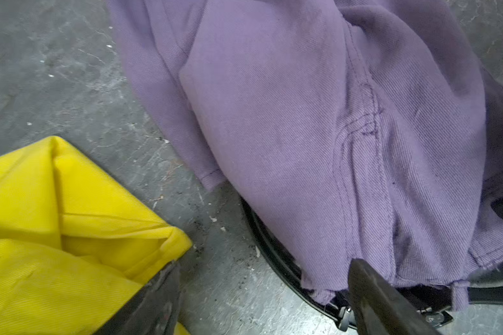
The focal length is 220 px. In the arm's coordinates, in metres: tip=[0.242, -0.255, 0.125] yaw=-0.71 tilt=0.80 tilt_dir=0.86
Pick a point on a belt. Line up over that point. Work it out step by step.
Belt: at (270, 255)
Spot straight below the gripper: (265, 255)
Error right in the image ≈ 0.004 m
Error up in the image ≈ 0.000 m
Image right, in the arm's axes = (cos(yaw), sin(yaw)) = (cos(-0.71), sin(-0.71)) = (0.758, -0.652)
Image up, in the arm's axes = (-sin(yaw), cos(yaw)) = (0.652, 0.758)
Move = error right × image right + error up × image up = 0.004 × (0.758, -0.652) + 0.000 × (0.652, 0.758) = (0.003, -0.003) m
Target = tip + move = (0.242, -0.255) + (0.003, -0.003) = (0.245, -0.258) m
Length of the move = √(0.003² + (-0.003)²) = 0.004 m
Already lined up (within 0.02 m)? 0.004 < 0.02, so yes
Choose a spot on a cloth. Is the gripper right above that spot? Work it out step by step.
Cloth: at (290, 104)
Spot straight below the gripper: (265, 255)
Error right in the image ≈ 0.018 m
Error up in the image ≈ 0.101 m
Image right, in the arm's axes = (cos(yaw), sin(yaw)) = (cos(-0.71), sin(-0.71)) = (0.758, -0.652)
Image up, in the arm's axes = (-sin(yaw), cos(yaw)) = (0.652, 0.758)
Move = error right × image right + error up × image up = 0.018 × (0.758, -0.652) + 0.101 × (0.652, 0.758) = (0.079, 0.065) m
Target = tip + move = (0.242, -0.255) + (0.079, 0.065) = (0.321, -0.190) m
Length of the move = √(0.079² + 0.065²) = 0.102 m
Lined up (within 0.02 m)? 0.102 ≥ 0.02, so no
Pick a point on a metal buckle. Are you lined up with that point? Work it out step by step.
Metal buckle: at (346, 317)
Spot straight below the gripper: (265, 255)
Error right in the image ≈ 0.061 m
Error up in the image ≈ -0.041 m
Image right, in the arm's axes = (cos(yaw), sin(yaw)) = (cos(-0.71), sin(-0.71)) = (0.758, -0.652)
Image up, in the arm's axes = (-sin(yaw), cos(yaw)) = (0.652, 0.758)
Move = error right × image right + error up × image up = 0.061 × (0.758, -0.652) + (-0.041) × (0.652, 0.758) = (0.020, -0.071) m
Target = tip + move = (0.242, -0.255) + (0.020, -0.071) = (0.262, -0.326) m
Length of the move = √(0.020² + (-0.071)²) = 0.074 m
Lined up (within 0.02 m)? 0.074 ≥ 0.02, so no
